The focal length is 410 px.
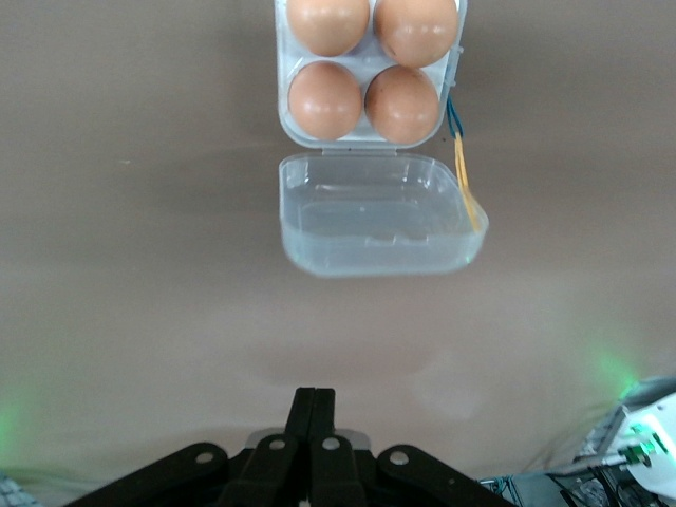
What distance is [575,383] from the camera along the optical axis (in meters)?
0.58

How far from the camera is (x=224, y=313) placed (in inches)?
15.54

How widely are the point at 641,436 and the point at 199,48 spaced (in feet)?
2.79

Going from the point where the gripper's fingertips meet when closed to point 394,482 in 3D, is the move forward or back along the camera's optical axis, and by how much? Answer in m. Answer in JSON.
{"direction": "back", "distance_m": 0.061}

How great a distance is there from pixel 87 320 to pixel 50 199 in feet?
0.43

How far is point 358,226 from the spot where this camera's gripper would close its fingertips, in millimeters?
109

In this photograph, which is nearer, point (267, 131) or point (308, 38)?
point (308, 38)

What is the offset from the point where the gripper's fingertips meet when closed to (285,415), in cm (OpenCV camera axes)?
(-6.1, 13.9, 35.7)

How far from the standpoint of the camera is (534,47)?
27.6 cm

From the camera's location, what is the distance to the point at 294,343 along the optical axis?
43.7 cm

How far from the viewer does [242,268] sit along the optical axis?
36.4cm

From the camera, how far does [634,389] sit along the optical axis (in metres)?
0.61

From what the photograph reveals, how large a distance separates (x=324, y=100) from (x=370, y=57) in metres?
0.04

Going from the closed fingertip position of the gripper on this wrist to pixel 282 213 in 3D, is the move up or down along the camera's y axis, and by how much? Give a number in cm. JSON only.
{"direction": "up", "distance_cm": 8.5}

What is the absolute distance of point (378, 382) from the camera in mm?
506

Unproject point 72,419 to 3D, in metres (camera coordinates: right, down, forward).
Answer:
(-0.313, 0.188, 0.472)

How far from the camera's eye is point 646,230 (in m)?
0.40

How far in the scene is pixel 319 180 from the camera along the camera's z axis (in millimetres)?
264

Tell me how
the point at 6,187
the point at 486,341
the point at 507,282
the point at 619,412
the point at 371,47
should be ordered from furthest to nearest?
1. the point at 619,412
2. the point at 486,341
3. the point at 507,282
4. the point at 6,187
5. the point at 371,47

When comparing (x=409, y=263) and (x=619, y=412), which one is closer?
(x=409, y=263)

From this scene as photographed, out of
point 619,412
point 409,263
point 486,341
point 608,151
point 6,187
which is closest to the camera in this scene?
point 409,263

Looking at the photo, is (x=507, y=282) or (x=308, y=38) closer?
(x=308, y=38)

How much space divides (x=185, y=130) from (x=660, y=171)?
0.40 meters

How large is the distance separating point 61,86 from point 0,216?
11.9cm

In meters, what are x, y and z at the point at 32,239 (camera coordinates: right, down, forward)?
(-0.242, -0.015, 0.317)

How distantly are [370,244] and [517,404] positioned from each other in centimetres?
51.9

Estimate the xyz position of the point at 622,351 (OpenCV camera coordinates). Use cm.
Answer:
(37.3, 12.4, 53.8)
